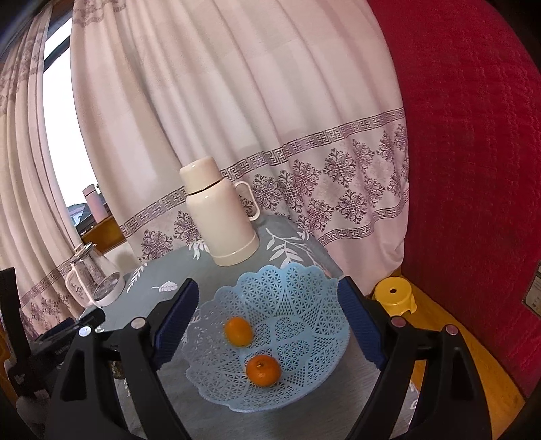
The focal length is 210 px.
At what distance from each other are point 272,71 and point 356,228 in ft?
2.215

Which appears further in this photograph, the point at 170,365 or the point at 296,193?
the point at 296,193

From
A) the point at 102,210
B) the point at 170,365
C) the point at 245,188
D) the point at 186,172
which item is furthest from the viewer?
the point at 102,210

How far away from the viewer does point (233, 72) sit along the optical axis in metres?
0.527

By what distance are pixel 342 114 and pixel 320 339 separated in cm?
72.3

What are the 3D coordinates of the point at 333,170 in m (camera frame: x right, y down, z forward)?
(0.236, -0.190, 0.716)

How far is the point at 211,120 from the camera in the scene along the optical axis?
59.1 centimetres

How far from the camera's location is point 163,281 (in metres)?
0.495

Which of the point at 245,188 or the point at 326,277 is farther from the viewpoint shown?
the point at 245,188

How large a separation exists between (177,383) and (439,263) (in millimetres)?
1060

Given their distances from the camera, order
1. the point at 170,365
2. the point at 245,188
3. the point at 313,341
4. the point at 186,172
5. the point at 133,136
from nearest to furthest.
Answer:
the point at 313,341
the point at 170,365
the point at 186,172
the point at 245,188
the point at 133,136

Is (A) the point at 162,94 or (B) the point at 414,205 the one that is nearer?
(A) the point at 162,94

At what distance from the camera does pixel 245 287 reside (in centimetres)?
31.5

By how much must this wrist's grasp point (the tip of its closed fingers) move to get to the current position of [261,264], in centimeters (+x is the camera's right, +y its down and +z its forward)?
(-1.6, 4.9, 29.3)

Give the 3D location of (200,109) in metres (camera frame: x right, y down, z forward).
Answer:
(-0.218, -0.362, 0.571)

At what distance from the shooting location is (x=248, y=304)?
0.307 meters

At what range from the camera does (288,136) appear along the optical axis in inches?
27.00

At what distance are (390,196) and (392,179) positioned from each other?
0.075 m

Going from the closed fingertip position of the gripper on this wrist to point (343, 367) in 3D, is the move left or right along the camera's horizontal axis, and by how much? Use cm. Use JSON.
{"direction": "right", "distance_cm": 8.1}

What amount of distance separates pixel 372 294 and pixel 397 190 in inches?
21.56

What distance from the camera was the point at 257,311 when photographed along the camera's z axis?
0.300 m

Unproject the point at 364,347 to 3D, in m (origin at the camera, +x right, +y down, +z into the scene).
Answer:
(0.042, 0.054, 0.072)

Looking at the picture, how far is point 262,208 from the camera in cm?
75.3

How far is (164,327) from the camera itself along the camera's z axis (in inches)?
2.72

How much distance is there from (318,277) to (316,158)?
0.562 metres

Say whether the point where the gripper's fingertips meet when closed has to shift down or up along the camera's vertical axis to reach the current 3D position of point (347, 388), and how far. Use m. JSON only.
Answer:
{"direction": "down", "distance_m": 0.131}

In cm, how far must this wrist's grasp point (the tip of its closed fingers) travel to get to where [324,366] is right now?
13.2
